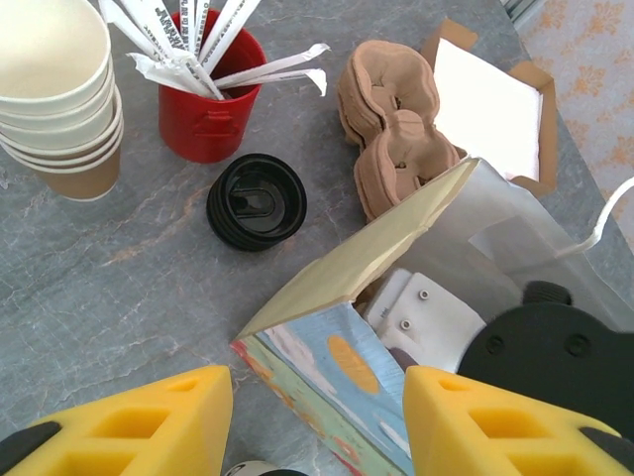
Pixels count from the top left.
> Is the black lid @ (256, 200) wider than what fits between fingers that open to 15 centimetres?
No.
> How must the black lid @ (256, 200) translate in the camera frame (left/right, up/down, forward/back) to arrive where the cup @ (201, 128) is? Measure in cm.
4.5 to the left; 6.3 up; 3.2 back
